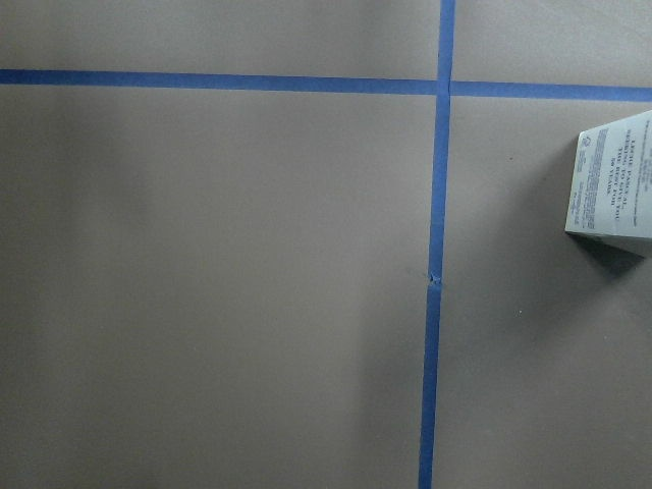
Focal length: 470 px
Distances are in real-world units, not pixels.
The distance separating the spot at pixel (x=299, y=131) and the spot at pixel (x=95, y=341) is roughly 0.210 m.
The depth at the spot at pixel (x=95, y=341) is 0.342 m.
The spot at pixel (x=518, y=111) lies at a distance from the spot at pixel (x=602, y=356) of about 0.186 m.
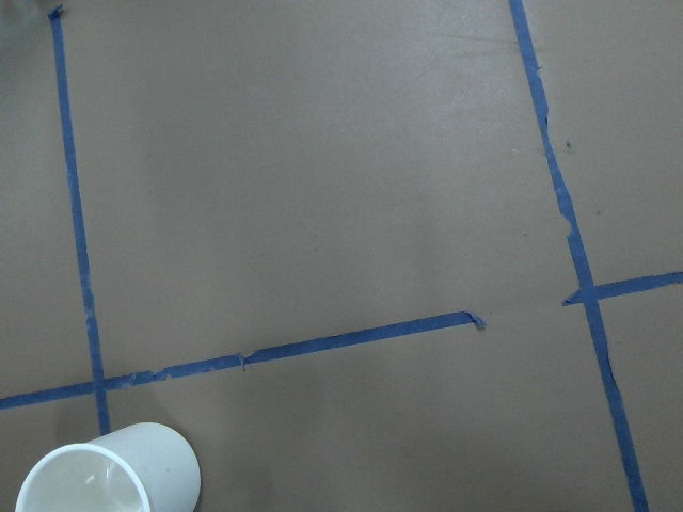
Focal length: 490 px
The distance separating the spot at pixel (x=449, y=212) and the spot at pixel (x=176, y=404) is roughly 0.267 m.
The depth at the spot at pixel (x=456, y=236) is 0.380 m.
The spot at pixel (x=591, y=94) lies at a distance from the spot at pixel (x=417, y=164) of about 0.141 m.
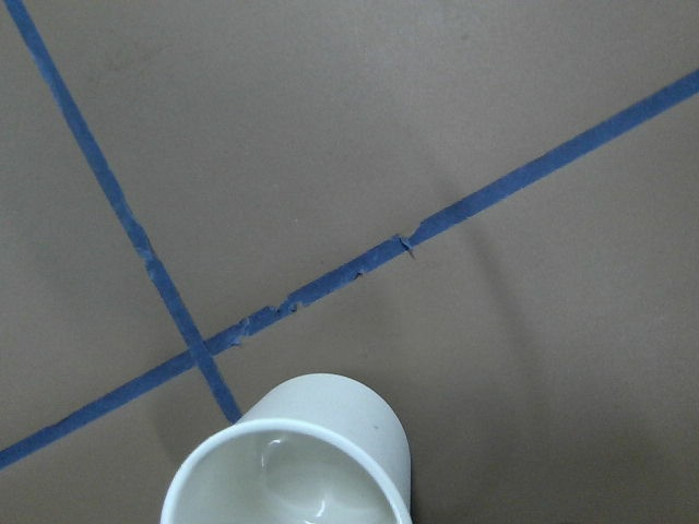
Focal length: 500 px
The distance separating the spot at pixel (x=666, y=206) and the spot at pixel (x=72, y=21) is roughly 0.327 m.
The depth at the spot at pixel (x=666, y=206) is 0.240 m.
The spot at pixel (x=134, y=110) lies at a distance from the spot at pixel (x=510, y=418) of about 0.257 m.
